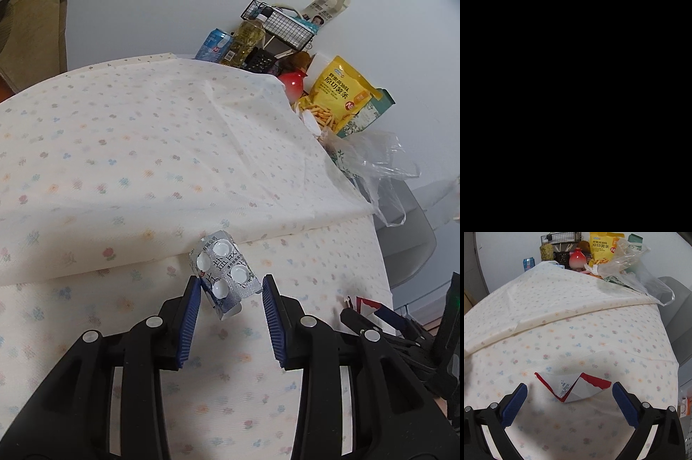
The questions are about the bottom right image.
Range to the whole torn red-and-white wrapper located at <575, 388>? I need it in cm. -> 12.3 cm
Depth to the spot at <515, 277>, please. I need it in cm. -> 88.3 cm
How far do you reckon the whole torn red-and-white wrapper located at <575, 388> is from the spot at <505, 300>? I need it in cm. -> 33.1 cm
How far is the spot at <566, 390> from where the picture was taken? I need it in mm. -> 120 mm
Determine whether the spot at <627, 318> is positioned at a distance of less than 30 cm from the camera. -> yes
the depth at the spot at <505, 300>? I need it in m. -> 0.263 m
